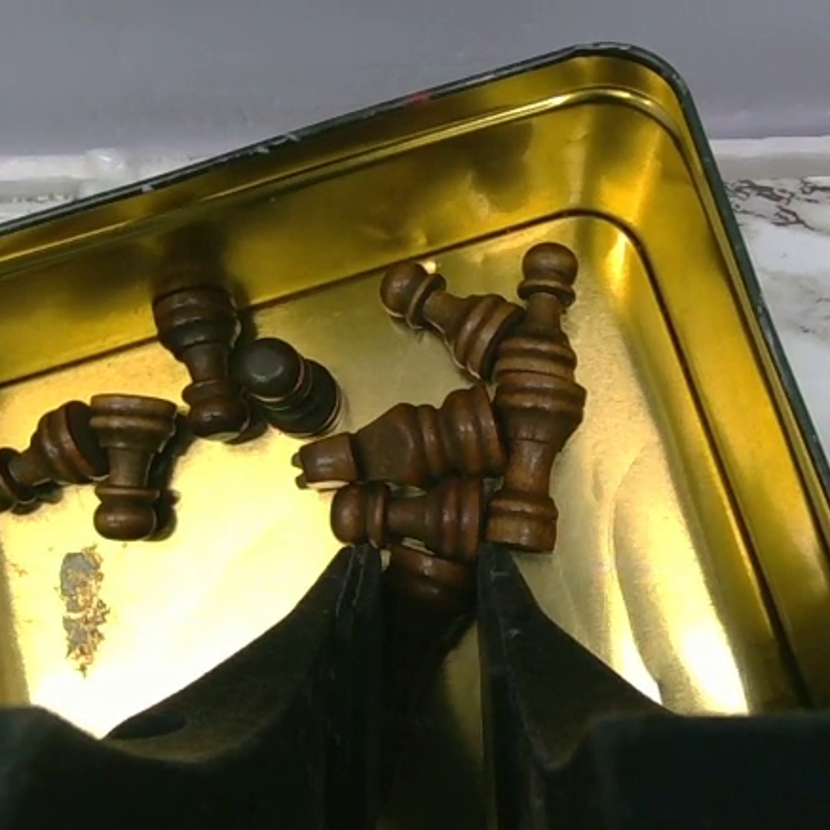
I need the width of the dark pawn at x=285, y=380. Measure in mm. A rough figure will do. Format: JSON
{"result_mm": 13}
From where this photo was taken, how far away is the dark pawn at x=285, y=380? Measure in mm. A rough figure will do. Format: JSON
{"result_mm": 141}
